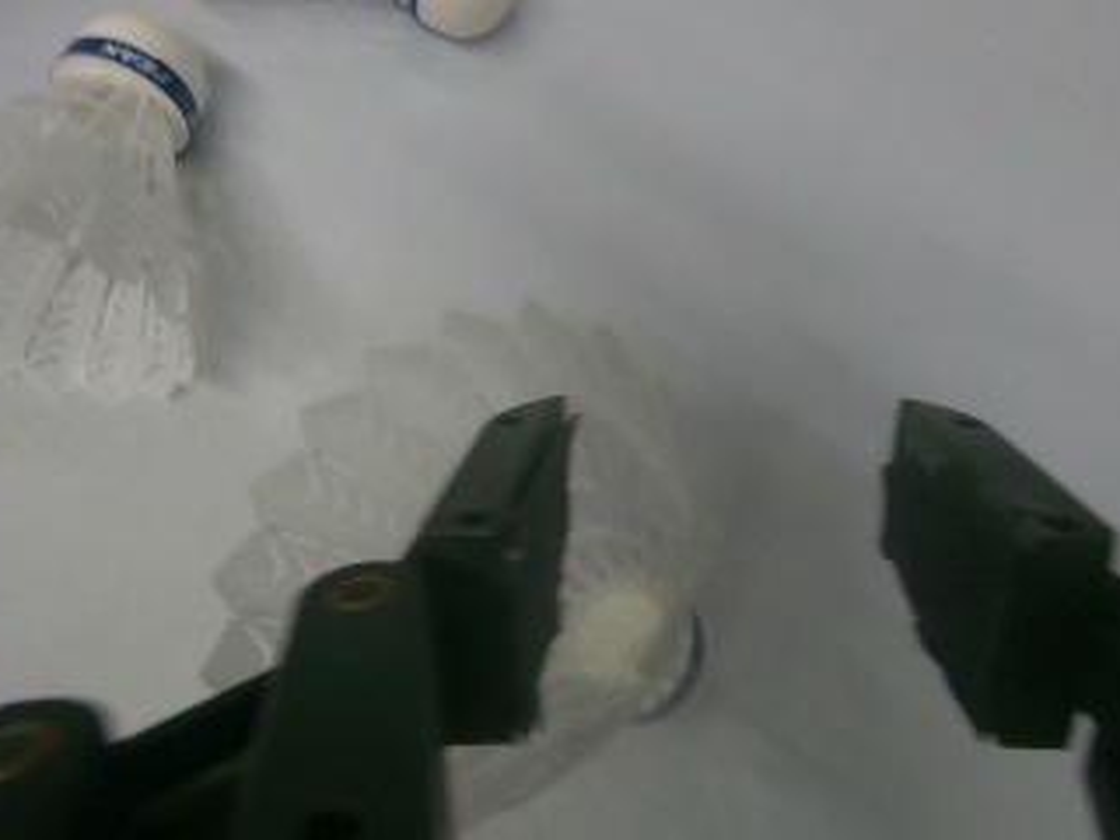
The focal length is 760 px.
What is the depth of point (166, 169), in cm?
15.8
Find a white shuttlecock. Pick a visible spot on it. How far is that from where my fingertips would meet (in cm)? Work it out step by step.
Where the fingertips would meet: pixel (713, 463), depth ~ 11.2 cm
White shuttlecock: pixel (29, 162), depth ~ 12.9 cm
Forward = object depth - fingertip depth = 12.9 - 11.2 = 1.7 cm
Right of the fingertips ~ -11.5 cm
Down from the fingertips ~ -5.0 cm
Total distance = sqrt(forward**2 + right**2 + down**2) = sqrt(1.7**2 + (-11.5)**2 + (-5.0)**2) = 12.7 cm
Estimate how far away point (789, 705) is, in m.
0.153
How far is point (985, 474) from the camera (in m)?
0.079
